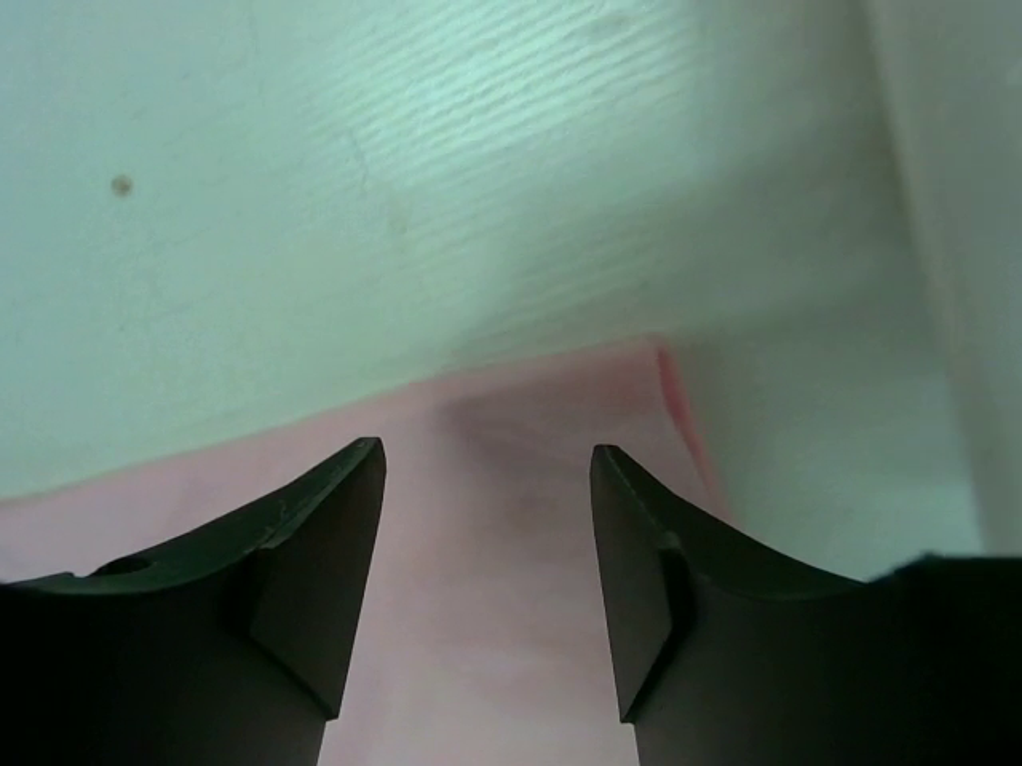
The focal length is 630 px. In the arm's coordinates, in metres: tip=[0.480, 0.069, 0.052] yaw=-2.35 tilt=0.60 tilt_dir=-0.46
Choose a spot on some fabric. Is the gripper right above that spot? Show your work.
Fabric: pixel (481, 663)
Where the gripper would land: (516, 410)
Error right in the picture: about -0.012 m
Error up in the picture: about -0.096 m
Picture right, in the arm's axes = (cos(yaw), sin(yaw)) = (cos(-2.35), sin(-2.35)) = (-0.703, -0.711)
Picture up, in the arm's axes = (-sin(yaw), cos(yaw)) = (0.711, -0.703)
Move = error right * picture right + error up * picture up = -0.012 * (-0.703, -0.711) + (-0.096) * (0.711, -0.703) = (-0.060, 0.076) m
Target = tip + move = (0.480, 0.069) + (-0.060, 0.076) = (0.420, 0.145) m
Distance to move = sqrt((-0.060)^2 + 0.076^2) = 0.097 m
Lined up (within 0.02 m)? 0.097 >= 0.02, so no
